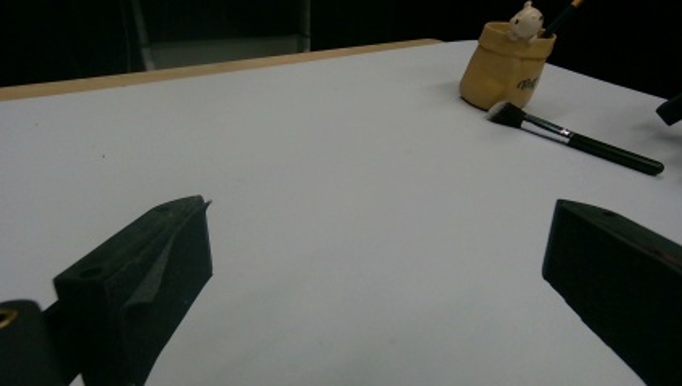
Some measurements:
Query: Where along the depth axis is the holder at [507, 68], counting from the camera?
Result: 35.5 cm
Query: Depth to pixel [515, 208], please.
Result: 25.1 cm
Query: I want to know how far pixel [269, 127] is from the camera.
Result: 31.6 cm
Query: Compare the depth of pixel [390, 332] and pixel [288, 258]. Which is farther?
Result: pixel [288, 258]
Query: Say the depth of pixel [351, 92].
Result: 40.1 cm
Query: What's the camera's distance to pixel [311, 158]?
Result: 28.1 cm
